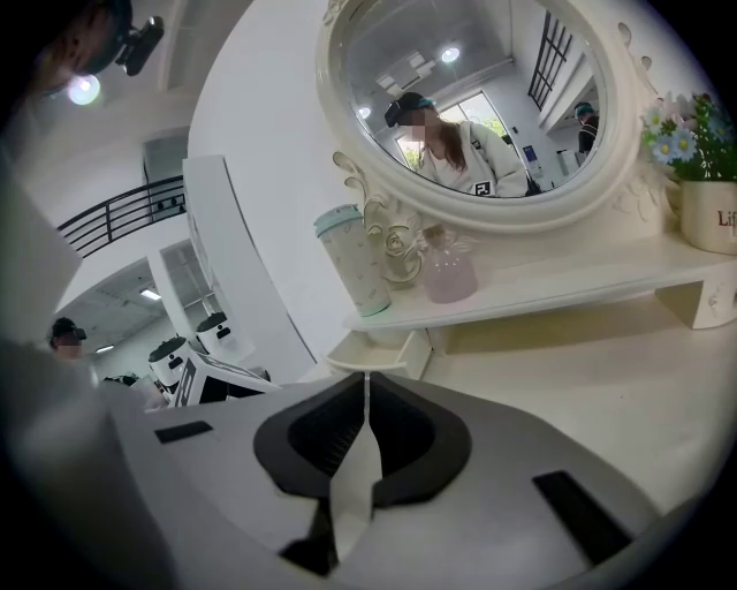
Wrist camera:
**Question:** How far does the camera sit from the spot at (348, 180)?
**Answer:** 31.3 centimetres

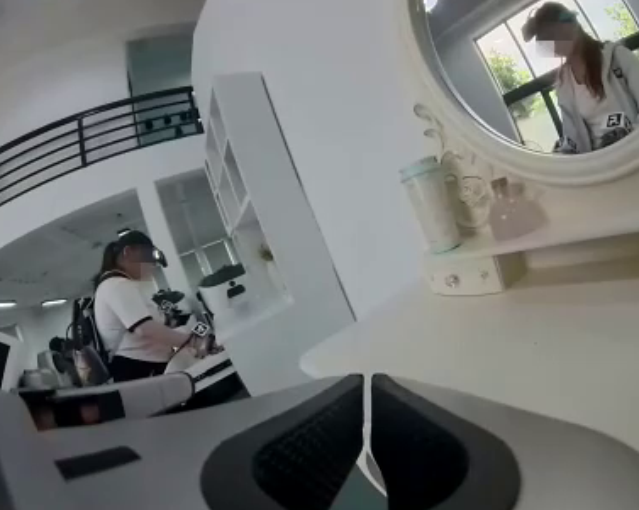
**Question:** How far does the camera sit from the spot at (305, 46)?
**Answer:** 79.1 centimetres

